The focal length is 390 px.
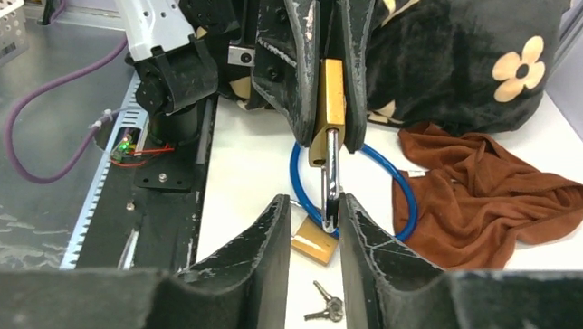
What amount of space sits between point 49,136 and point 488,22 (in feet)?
2.07

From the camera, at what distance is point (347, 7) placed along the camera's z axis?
16.9 cm

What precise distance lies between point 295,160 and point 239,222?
4.69 inches

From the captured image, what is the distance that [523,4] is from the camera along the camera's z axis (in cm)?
55.7

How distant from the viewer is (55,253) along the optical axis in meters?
0.43

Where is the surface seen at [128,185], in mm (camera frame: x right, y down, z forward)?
(-200, 26, 497)

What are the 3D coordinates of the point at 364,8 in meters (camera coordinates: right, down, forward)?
(0.033, -0.070, 0.171)

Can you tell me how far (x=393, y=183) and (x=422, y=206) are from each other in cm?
5.6

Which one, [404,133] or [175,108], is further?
[404,133]

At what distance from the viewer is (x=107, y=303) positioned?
0.113ft

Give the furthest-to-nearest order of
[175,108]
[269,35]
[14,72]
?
1. [14,72]
2. [175,108]
3. [269,35]

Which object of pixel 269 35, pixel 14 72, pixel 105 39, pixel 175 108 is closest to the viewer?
pixel 269 35

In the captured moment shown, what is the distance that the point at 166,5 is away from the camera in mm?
431

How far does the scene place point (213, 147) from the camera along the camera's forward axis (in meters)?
0.57

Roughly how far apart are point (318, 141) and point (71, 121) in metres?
0.51

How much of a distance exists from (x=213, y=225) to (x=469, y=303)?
46.7cm

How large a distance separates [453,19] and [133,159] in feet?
1.59

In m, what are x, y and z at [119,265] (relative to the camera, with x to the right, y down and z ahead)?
(-0.180, 0.106, 0.428)

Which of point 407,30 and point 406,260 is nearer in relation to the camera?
point 406,260

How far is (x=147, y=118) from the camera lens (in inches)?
22.96

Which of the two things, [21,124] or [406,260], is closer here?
[406,260]

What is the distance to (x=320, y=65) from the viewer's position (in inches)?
6.36

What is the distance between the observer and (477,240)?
1.630 feet
